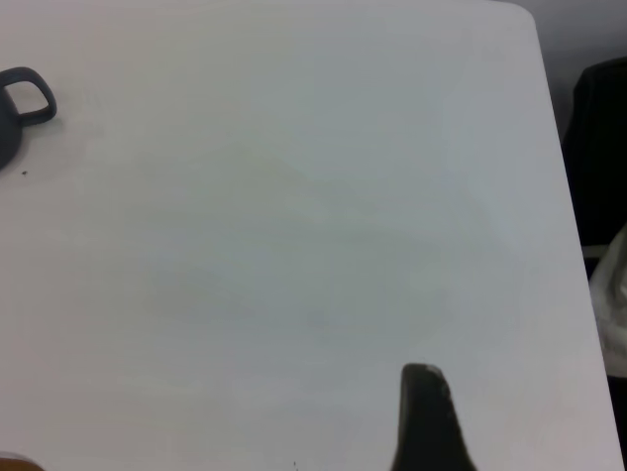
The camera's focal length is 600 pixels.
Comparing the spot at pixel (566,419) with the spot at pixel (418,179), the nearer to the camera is the spot at pixel (566,419).
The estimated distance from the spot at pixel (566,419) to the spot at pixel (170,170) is 39 centimeters.
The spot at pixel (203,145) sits 57 centimeters from the camera.
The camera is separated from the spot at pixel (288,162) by 56 centimeters.
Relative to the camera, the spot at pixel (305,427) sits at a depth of 44 centimeters.
